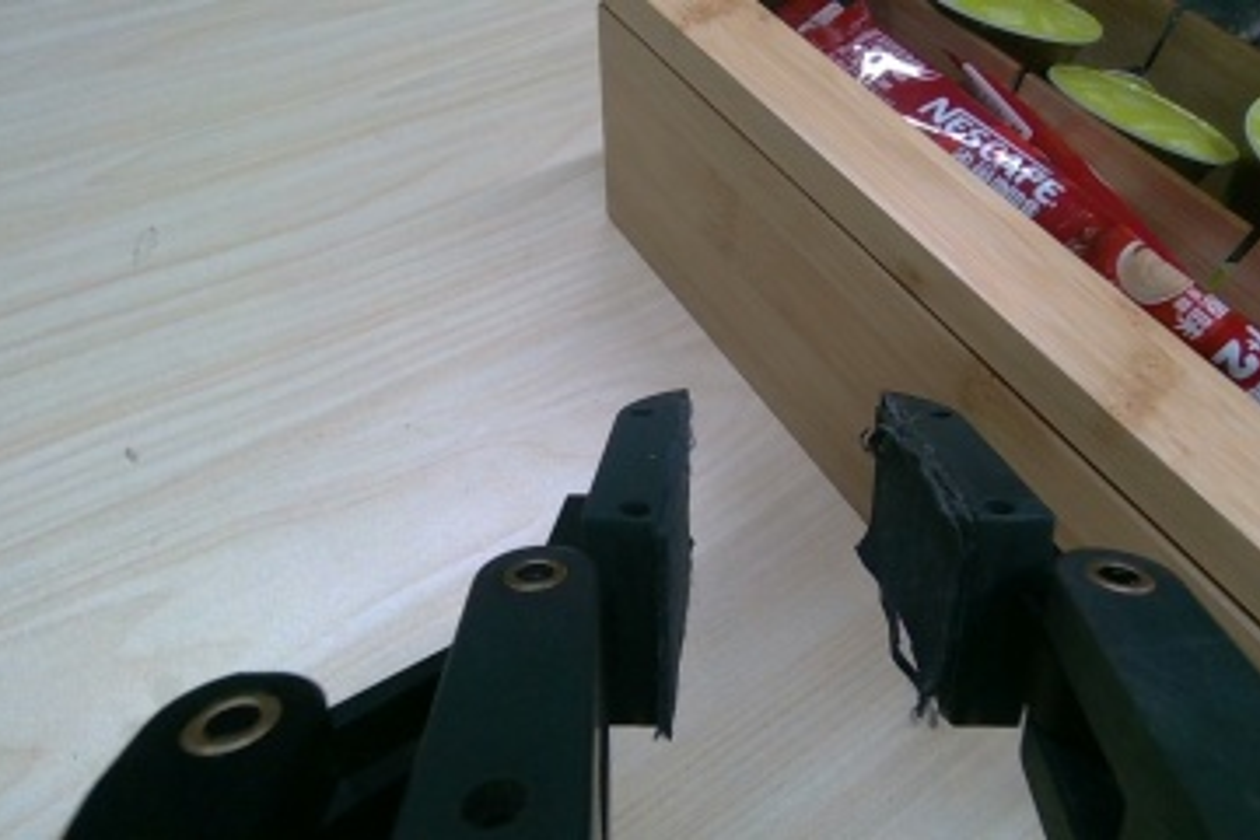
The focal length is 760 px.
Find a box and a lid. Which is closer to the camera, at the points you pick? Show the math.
Box: at (859, 271), depth ≈ 15.8 cm
Lid: at (1114, 96), depth ≈ 19.5 cm
Depths: 15.8 < 19.5
Closer: box
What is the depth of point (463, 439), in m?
0.21
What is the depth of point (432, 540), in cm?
19.1
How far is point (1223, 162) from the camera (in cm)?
18.6
